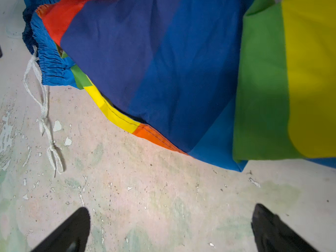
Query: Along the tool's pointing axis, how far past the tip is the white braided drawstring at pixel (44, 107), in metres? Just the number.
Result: 0.211
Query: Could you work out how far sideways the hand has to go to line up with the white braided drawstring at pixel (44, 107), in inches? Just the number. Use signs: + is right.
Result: -8.5
